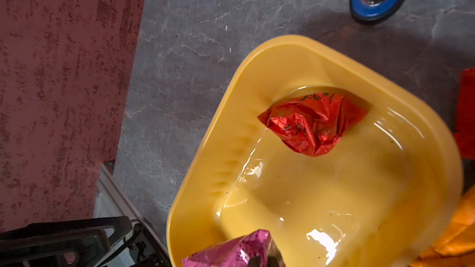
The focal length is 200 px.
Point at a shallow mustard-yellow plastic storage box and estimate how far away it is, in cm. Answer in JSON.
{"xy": [353, 209], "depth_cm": 17.5}
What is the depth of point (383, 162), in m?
0.161
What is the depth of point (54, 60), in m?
0.359
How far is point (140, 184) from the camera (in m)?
0.388
